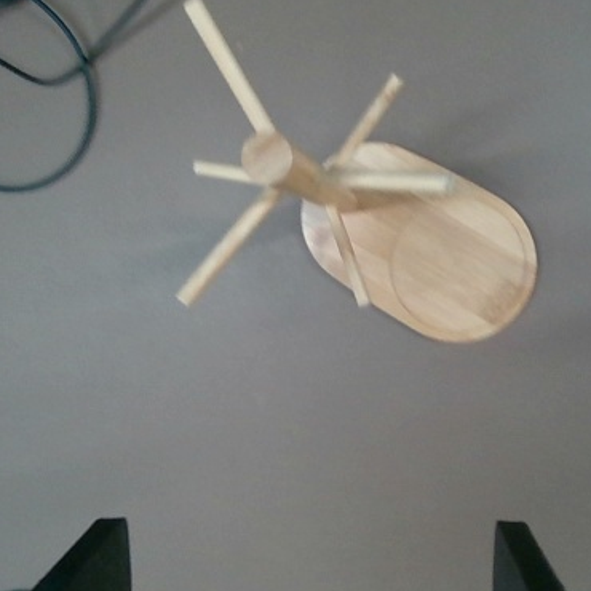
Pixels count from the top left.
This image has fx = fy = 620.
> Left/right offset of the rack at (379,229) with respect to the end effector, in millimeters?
Right by 36 mm.
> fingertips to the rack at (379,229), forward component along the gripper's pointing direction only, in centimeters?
Around 40.2 cm.
